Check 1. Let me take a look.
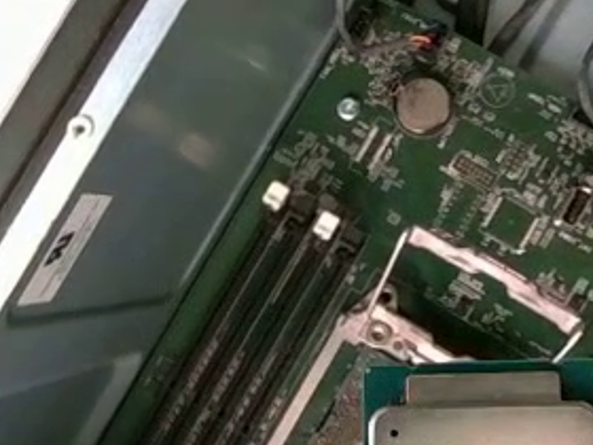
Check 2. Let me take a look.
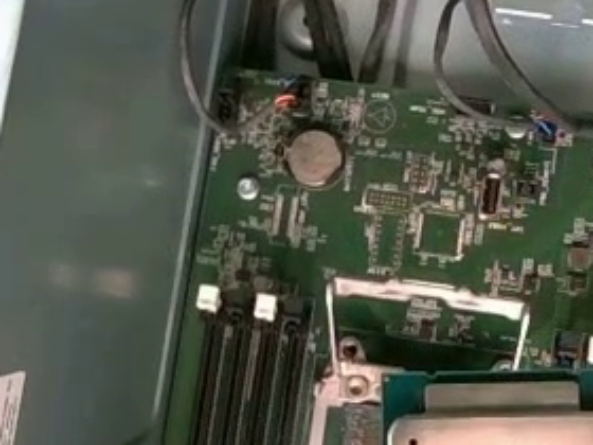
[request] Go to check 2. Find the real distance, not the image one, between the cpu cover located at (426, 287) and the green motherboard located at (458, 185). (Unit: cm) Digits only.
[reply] 3.9
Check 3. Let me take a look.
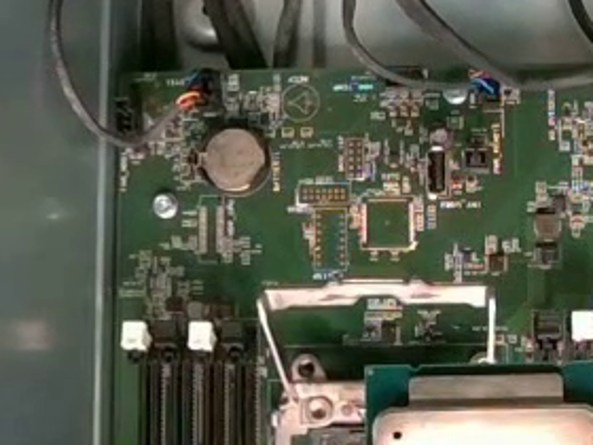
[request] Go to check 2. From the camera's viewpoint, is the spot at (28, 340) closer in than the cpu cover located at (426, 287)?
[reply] yep
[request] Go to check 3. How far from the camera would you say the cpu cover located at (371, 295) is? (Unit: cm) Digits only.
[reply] 26.9
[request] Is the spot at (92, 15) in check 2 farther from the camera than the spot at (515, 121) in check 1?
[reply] nope
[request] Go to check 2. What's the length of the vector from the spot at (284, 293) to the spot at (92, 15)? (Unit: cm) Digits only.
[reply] 12.7
